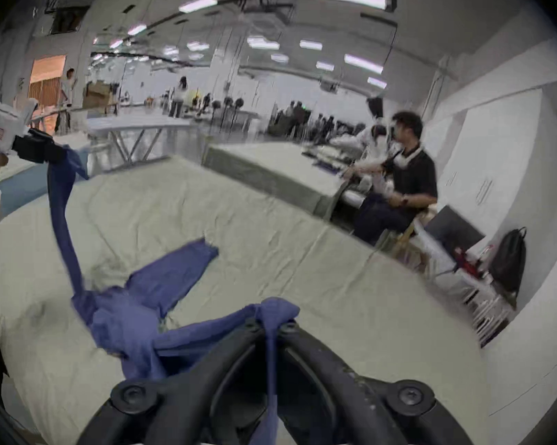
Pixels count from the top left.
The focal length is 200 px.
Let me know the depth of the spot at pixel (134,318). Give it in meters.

0.284 meters

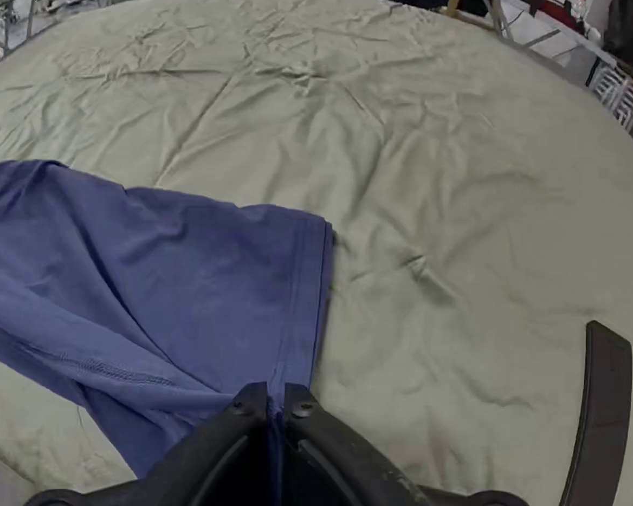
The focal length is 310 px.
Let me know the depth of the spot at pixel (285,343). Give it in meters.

0.159 meters

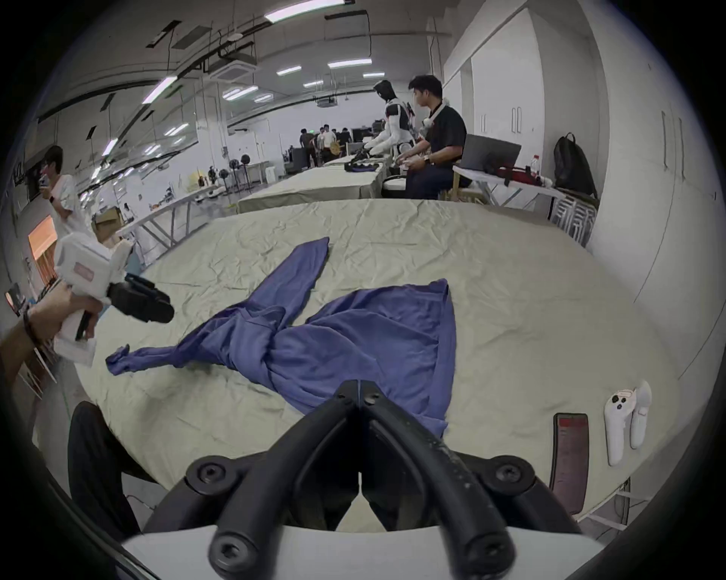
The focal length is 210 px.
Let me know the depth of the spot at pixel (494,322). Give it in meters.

0.344 meters

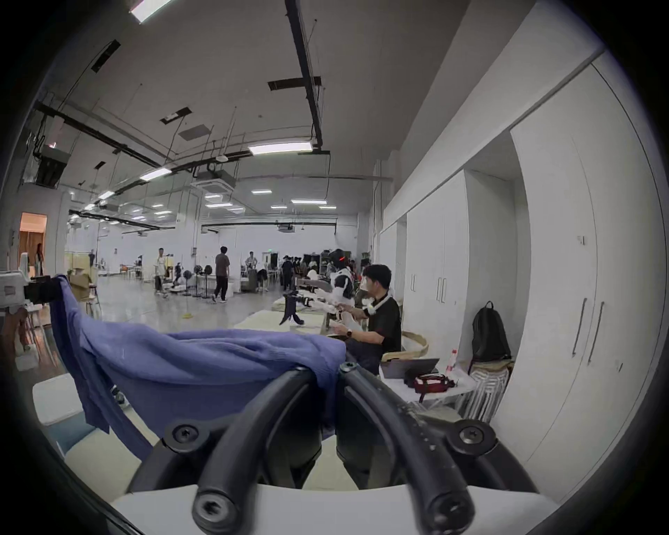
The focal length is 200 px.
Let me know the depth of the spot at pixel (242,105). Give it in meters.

3.474 meters

